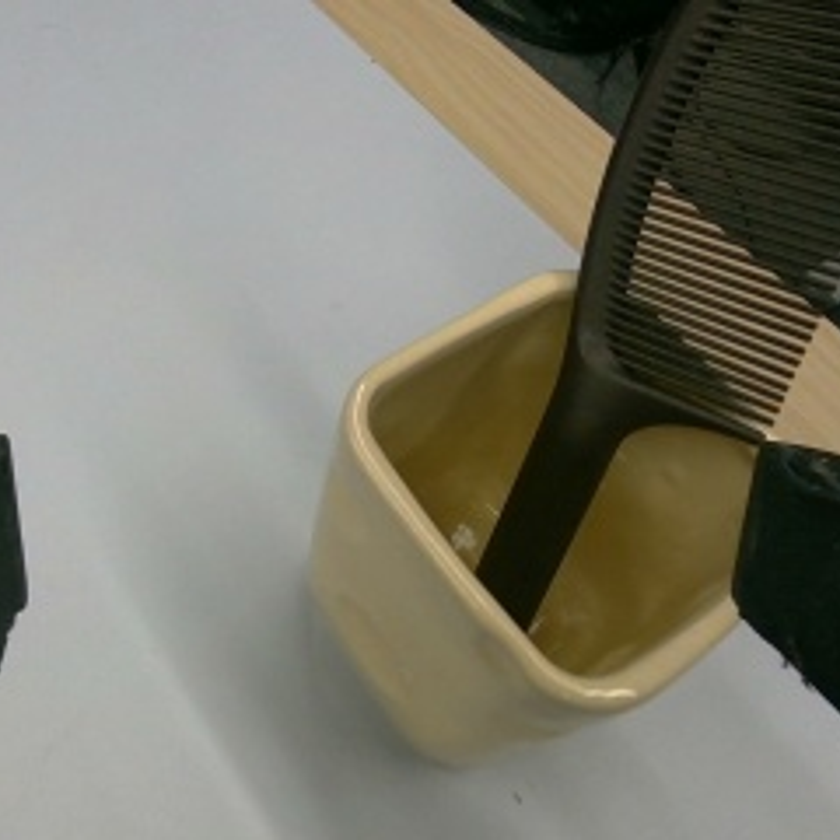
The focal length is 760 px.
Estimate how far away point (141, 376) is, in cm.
28.4
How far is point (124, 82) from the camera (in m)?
0.366
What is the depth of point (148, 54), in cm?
37.9
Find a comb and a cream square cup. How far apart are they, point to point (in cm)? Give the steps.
Comb: at (792, 92), depth ≈ 14.3 cm
Cream square cup: at (481, 684), depth ≈ 14.8 cm
Difference in the image plane ≈ 12.8 cm
Depth difference = 14.8 - 14.3 = 0.5 cm
Straight-line distance = sqrt(difference in the image plane^2 + depth difference^2) = sqrt(12.8^2 + 0.5^2) = 12.8 cm
